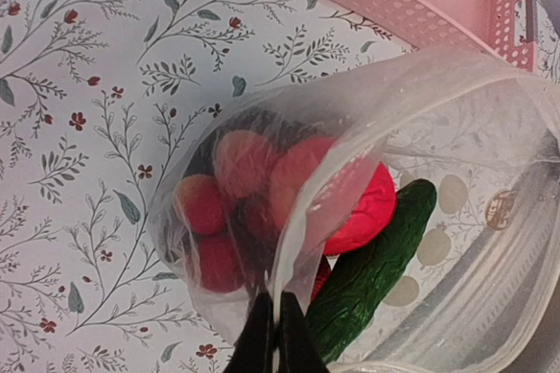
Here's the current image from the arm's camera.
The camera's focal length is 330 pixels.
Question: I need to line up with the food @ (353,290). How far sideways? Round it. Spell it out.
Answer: Right four centimetres.

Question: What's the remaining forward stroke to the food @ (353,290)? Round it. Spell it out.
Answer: Four centimetres.

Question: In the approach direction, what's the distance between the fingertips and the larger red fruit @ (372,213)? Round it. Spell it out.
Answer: Six centimetres.

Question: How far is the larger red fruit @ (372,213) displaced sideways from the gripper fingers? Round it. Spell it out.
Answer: Right five centimetres.

